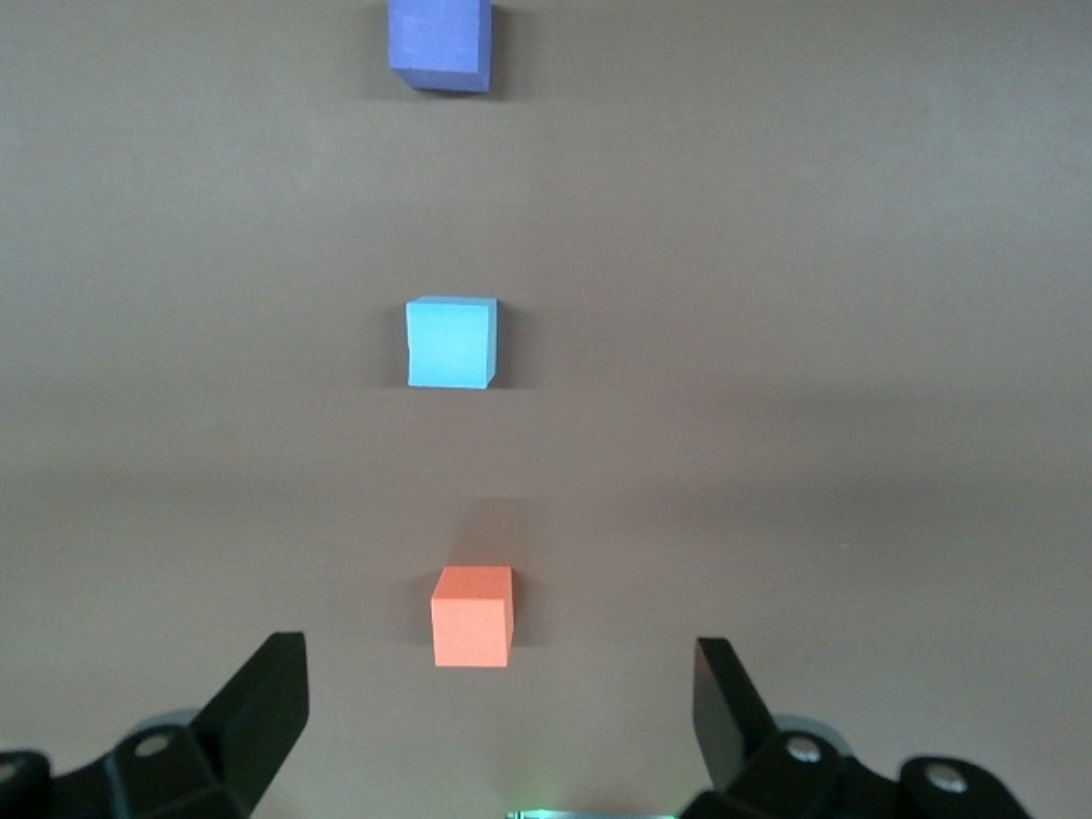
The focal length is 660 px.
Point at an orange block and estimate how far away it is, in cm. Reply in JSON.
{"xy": [470, 616], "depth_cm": 53.3}
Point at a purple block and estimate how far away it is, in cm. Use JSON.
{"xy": [442, 41], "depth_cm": 42.9}
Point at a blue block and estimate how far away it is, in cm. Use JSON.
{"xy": [453, 343], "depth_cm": 46.8}
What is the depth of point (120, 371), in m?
0.550
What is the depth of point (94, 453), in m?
0.568
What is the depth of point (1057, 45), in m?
0.471
